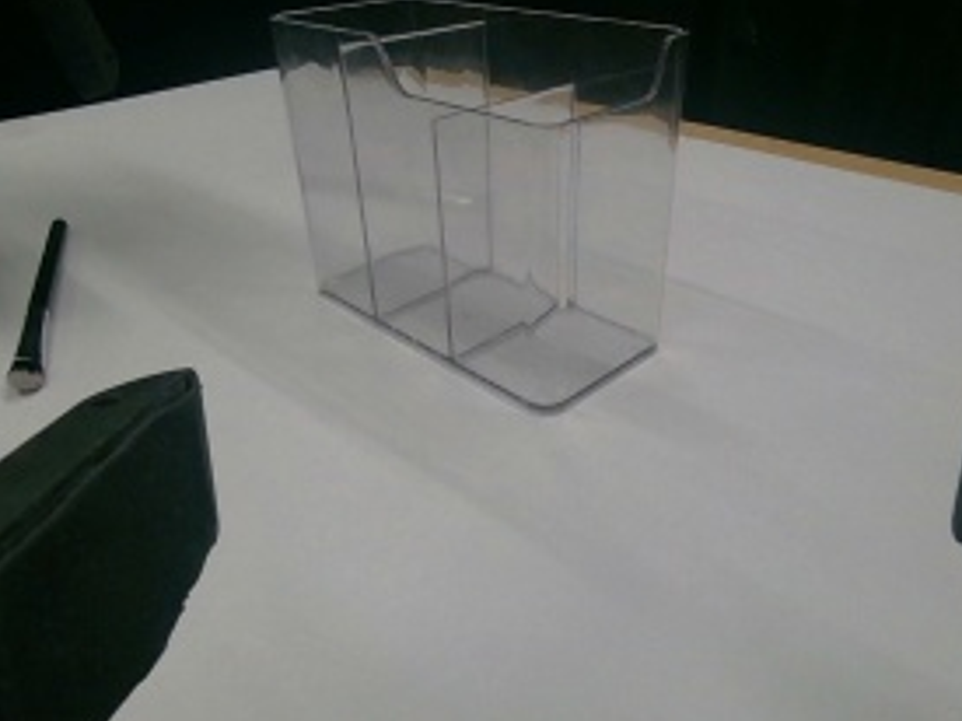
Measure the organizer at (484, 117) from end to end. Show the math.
Real span ≈ 12.2 cm
Opposite edges: (450, 361), (482, 5)
Span in the image = √((482 − 450)² + (361 − 5)²) = 357 px
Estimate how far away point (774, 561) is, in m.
0.175
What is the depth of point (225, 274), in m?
0.313
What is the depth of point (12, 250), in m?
0.336
